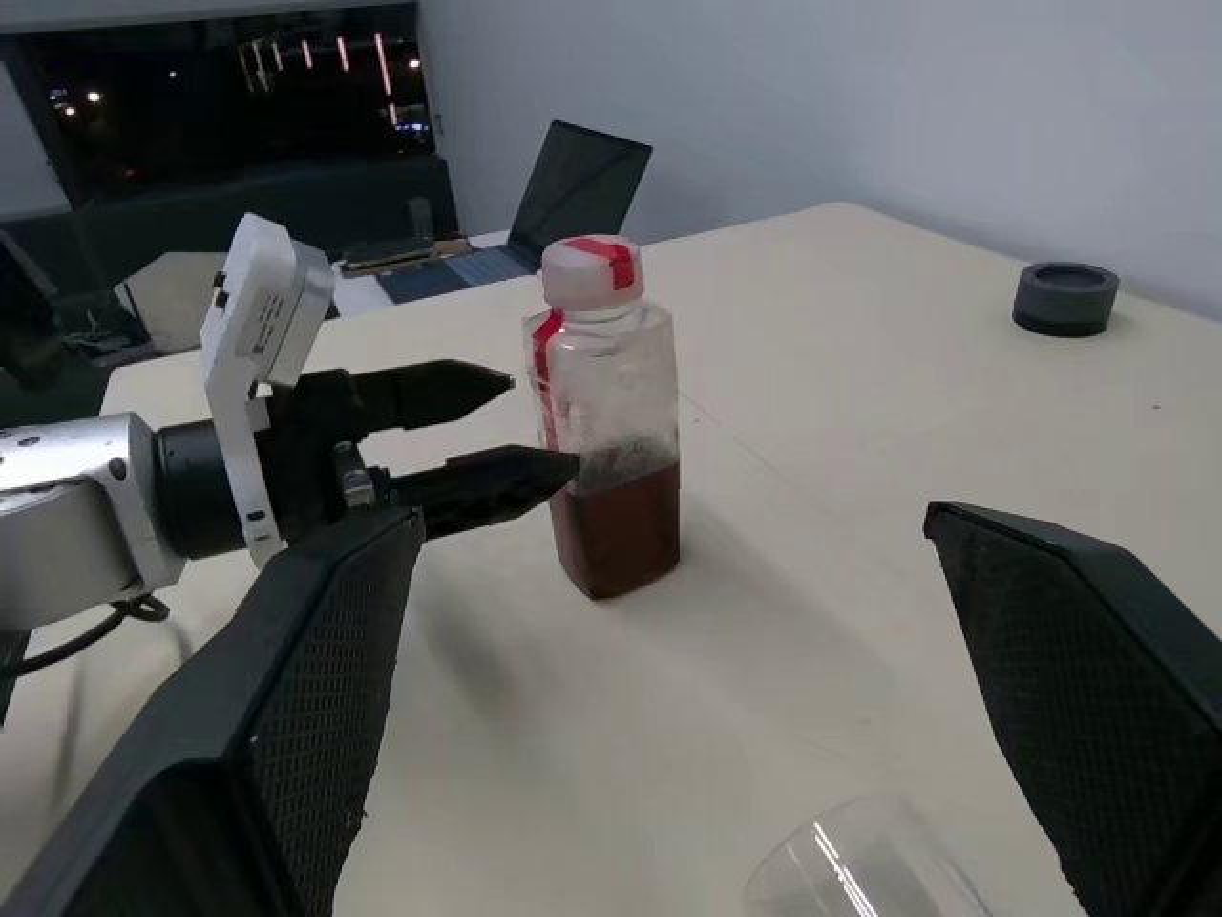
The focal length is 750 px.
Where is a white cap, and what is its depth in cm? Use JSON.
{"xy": [592, 272], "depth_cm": 26.0}
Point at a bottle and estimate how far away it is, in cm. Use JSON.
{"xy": [604, 377], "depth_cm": 27.9}
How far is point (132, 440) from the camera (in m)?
0.231
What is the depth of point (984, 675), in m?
0.089
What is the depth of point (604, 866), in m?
0.243
